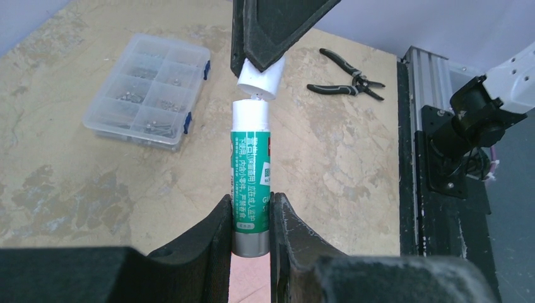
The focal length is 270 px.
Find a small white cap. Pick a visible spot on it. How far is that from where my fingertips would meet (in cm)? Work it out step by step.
Where the fingertips would meet: at (256, 198), depth ≈ 14.8 cm
Small white cap: at (257, 83), depth ≈ 12.7 cm
Ahead = object depth − fingertip depth = 12.7 − 14.8 = -2.1 cm
Right of the fingertips ≈ 0.1 cm
Down from the fingertips ≈ -5.7 cm
Total distance = √(ahead² + right² + down²) = √((-2.1)² + 0.1² + (-5.7)²) = 6.1 cm
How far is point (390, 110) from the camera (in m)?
0.554
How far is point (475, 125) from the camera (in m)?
0.421
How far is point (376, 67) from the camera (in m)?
0.618
